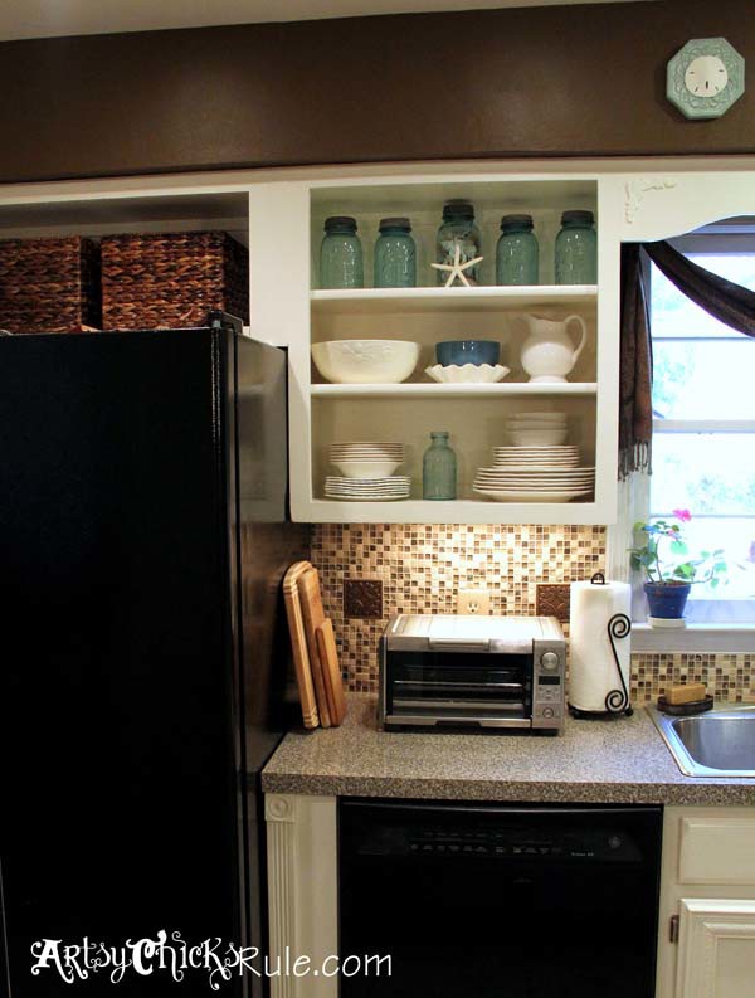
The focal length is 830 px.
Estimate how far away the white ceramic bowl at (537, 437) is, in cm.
209.2
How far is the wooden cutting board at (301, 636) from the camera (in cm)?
198.0
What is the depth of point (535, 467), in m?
2.02
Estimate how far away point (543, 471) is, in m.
2.02
